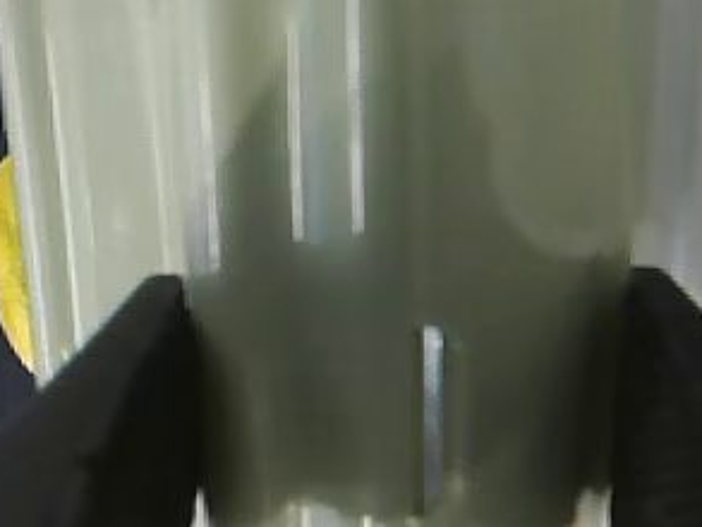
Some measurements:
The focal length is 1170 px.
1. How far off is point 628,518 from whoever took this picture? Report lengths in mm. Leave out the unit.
112
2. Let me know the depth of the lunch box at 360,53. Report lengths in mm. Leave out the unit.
88
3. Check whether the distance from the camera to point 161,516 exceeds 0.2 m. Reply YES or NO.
NO.
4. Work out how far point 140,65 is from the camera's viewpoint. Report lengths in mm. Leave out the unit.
121
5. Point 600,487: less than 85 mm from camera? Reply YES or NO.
NO.
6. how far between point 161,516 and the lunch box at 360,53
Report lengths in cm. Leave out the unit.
4.3
